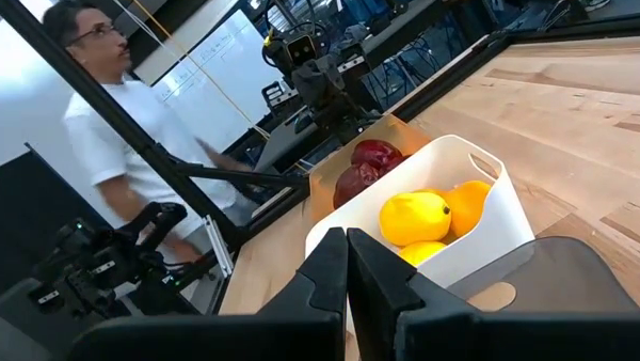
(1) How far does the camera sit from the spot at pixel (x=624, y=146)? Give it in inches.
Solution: ~12.2 in
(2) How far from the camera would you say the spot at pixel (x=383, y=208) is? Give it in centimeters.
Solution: ~32.8 cm
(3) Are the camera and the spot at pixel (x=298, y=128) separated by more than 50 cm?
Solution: Yes
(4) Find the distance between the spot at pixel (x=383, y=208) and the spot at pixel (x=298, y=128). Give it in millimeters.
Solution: ~833 mm
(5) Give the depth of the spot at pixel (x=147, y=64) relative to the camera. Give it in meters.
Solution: ~3.480 m
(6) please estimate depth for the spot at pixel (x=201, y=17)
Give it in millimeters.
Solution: ~3451 mm
